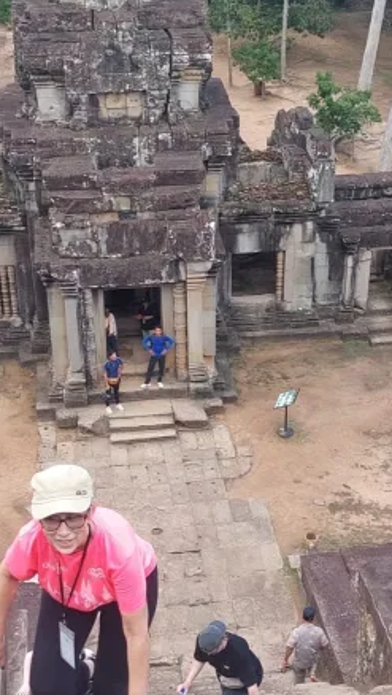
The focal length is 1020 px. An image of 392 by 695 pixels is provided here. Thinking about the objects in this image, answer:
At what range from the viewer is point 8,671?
887cm

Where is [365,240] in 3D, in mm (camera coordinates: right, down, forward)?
(3262, -2043, 19719)

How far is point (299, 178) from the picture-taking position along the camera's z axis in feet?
67.5

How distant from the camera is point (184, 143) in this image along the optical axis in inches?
697

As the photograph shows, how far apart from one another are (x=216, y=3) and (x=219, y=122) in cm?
1725

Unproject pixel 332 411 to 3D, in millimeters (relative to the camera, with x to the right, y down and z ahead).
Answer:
(2386, 1133, 17812)

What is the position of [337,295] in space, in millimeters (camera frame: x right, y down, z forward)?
(2815, -1014, 20410)

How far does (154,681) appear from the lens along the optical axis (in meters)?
10.9

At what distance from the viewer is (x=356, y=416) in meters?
17.7

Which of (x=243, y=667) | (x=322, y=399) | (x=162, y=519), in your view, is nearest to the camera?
(x=243, y=667)

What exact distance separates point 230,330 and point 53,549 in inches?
601

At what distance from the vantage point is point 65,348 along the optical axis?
683 inches

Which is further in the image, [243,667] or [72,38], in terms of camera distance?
[72,38]

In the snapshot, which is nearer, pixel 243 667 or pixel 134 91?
pixel 243 667

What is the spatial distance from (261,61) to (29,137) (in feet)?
52.3

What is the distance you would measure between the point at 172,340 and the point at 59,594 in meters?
12.6

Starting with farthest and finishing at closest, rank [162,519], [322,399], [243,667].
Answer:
1. [322,399]
2. [162,519]
3. [243,667]

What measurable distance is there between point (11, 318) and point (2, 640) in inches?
585

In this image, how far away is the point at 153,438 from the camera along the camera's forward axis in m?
16.9

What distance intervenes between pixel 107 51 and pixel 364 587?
11.9m

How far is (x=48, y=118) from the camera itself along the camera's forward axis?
18614 millimetres

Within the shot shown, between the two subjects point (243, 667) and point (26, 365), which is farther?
point (26, 365)

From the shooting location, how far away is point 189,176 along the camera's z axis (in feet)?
56.1
